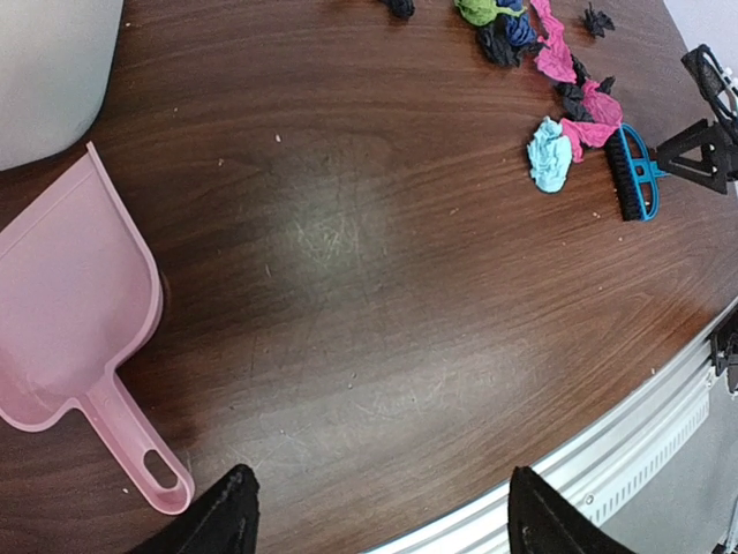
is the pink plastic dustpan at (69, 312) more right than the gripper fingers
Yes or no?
No.
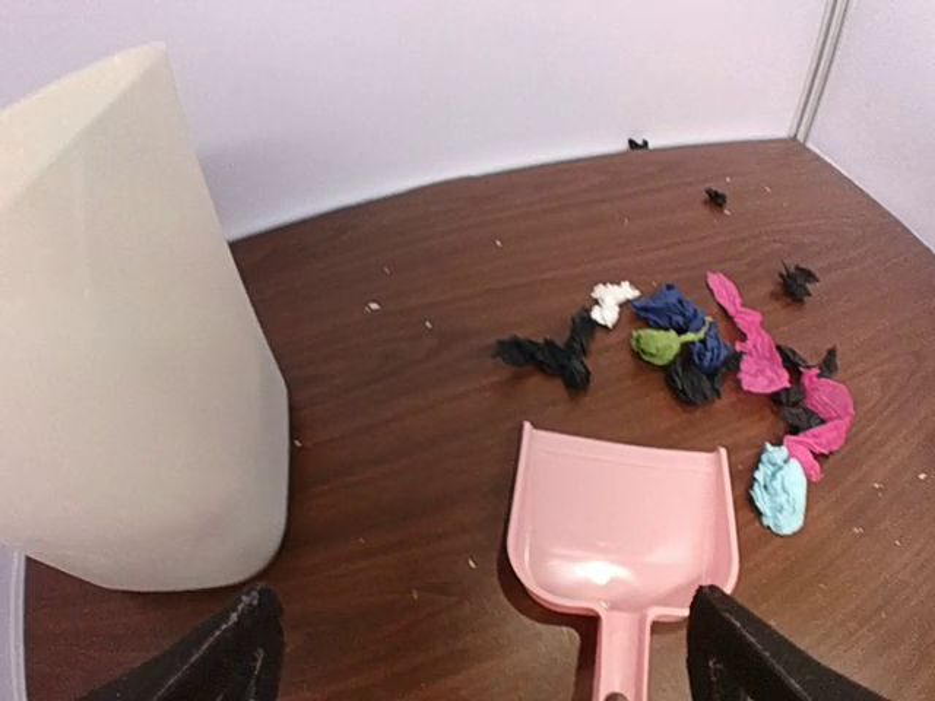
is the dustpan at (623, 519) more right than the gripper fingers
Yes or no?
Yes.
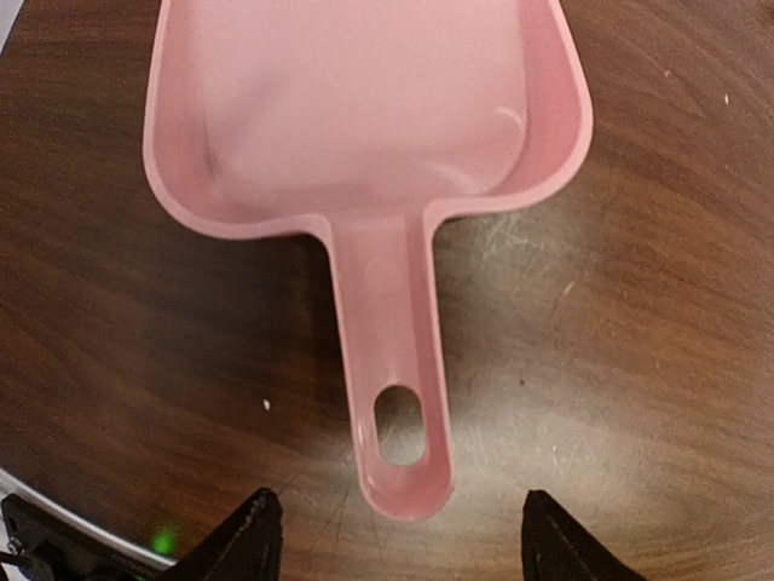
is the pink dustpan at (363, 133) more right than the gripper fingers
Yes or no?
No.
